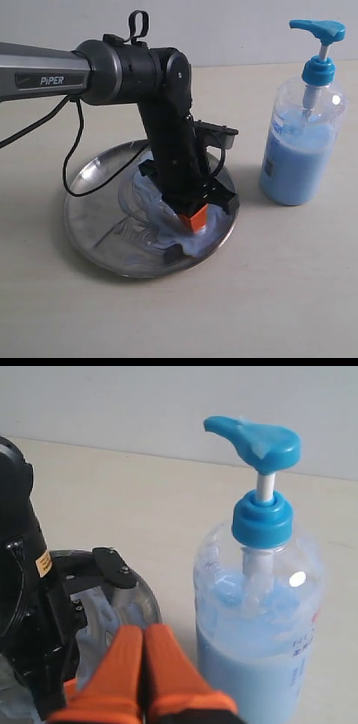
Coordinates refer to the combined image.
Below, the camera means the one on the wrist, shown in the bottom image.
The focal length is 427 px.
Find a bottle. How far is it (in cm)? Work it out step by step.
Position in the image: (260, 635)
Endpoints: (193, 571), (323, 580)
Size in the image = sqrt((323 - 193)**2 + (580 - 571)**2) = 130 px
Real size ~ 8.3 cm
Depth = focal length * real size / size in the image = 427 * 8.3 / 130 = 27.3 cm
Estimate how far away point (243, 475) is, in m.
0.65
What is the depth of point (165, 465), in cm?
70.1
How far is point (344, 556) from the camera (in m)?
0.51
